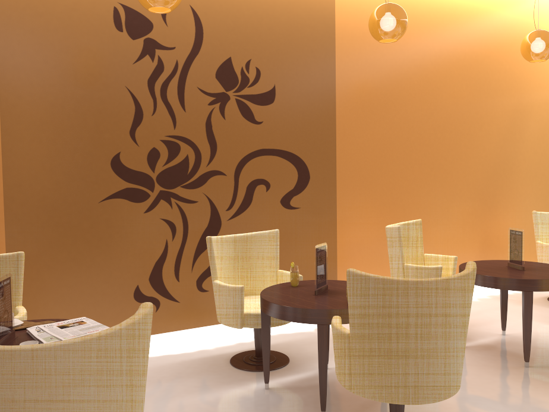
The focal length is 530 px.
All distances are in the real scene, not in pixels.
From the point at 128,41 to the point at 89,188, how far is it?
1.27m

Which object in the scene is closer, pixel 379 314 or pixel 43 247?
pixel 379 314

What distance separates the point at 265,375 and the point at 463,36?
15.5 feet

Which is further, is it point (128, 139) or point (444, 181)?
point (444, 181)

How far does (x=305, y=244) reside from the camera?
533 centimetres

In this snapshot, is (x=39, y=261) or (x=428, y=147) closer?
(x=39, y=261)

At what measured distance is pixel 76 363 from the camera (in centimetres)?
166

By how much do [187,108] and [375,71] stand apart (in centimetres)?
218

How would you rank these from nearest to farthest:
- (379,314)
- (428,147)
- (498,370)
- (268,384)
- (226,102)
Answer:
(379,314) → (268,384) → (498,370) → (226,102) → (428,147)

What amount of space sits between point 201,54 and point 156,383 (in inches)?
110

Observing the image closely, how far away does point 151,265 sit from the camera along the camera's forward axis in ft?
15.0

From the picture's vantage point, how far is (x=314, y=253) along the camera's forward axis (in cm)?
539

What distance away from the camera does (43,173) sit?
13.5ft

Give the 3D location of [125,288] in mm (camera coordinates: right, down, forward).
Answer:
(-1268, 703, 4474)

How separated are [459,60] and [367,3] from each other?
1451 mm

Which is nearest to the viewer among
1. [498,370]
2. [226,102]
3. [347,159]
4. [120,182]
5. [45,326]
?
[45,326]

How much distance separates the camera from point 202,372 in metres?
3.99

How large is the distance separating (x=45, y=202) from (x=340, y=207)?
2.86 m

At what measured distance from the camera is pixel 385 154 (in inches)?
228

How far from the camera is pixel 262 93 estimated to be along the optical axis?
5010mm

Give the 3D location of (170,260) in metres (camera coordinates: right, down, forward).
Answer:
(-0.92, 0.48, 4.65)

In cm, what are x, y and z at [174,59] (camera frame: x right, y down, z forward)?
(-88, -128, 458)

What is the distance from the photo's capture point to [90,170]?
4284 millimetres
